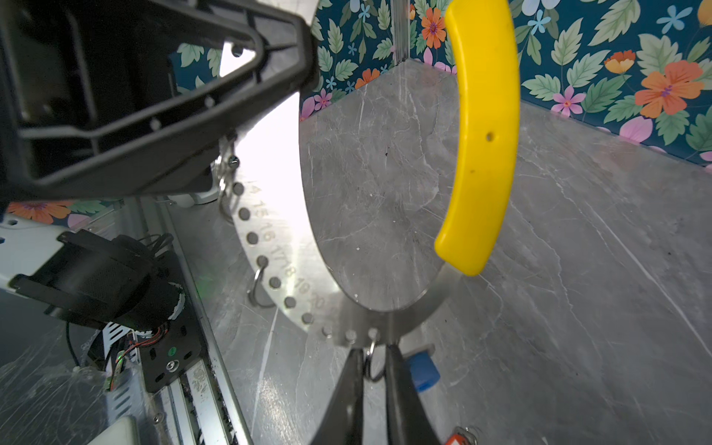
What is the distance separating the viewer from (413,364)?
0.082m

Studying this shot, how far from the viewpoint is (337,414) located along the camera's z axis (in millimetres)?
62

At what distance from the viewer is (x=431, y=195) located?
432mm

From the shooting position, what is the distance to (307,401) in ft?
0.928

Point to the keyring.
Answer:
[256,280]

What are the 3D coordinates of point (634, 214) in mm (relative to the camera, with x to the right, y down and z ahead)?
(382, 0, 365)

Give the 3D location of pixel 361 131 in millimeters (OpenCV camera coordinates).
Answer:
(-26, -175, 563)

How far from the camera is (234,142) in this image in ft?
0.257

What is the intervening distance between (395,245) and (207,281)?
0.300m

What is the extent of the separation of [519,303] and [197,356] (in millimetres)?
412

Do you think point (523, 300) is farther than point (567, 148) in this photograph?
No

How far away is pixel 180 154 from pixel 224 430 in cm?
33.0

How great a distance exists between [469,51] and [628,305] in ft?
1.270

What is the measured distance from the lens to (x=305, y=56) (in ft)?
0.233

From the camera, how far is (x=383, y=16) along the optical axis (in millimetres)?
696

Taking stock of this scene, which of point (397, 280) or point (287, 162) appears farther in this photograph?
point (397, 280)

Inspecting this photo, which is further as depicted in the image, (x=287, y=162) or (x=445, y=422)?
(x=445, y=422)

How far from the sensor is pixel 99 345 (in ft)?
1.127
